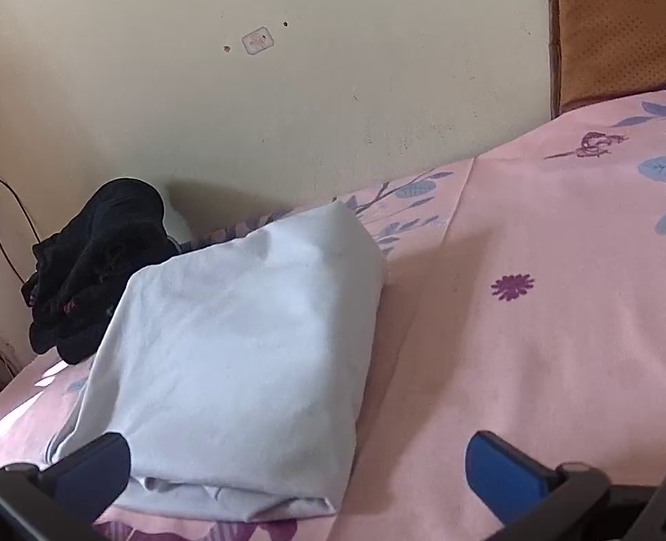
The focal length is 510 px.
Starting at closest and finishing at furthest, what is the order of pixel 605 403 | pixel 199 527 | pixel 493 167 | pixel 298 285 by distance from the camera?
1. pixel 605 403
2. pixel 199 527
3. pixel 298 285
4. pixel 493 167

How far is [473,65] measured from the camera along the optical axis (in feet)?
1.57

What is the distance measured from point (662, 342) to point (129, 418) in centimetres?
28.2

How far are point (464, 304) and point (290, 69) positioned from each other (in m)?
0.38

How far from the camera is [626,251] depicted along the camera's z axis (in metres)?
0.24

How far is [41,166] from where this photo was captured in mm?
705

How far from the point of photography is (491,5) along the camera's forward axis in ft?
1.45

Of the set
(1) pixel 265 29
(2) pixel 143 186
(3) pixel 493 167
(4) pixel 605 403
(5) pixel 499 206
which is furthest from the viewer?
(2) pixel 143 186

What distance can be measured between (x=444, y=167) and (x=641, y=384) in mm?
400

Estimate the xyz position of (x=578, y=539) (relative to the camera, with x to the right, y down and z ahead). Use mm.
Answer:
(41, 43, 69)

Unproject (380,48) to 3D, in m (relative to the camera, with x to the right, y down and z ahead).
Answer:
(0.052, -0.232, 0.499)

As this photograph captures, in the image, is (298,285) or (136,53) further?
(136,53)

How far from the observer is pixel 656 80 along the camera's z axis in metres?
0.40

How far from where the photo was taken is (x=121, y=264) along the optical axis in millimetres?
518

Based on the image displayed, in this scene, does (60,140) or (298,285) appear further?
(60,140)

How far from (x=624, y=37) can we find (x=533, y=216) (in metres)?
0.25

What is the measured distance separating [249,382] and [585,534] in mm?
187

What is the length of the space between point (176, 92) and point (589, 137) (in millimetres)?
464

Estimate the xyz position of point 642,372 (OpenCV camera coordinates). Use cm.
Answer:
(12.1, 3.7, 17.0)

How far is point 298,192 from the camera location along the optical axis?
61.5 cm

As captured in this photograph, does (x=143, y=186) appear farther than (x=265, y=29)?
Yes

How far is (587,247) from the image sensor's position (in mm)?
263

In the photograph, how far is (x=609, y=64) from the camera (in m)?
0.42
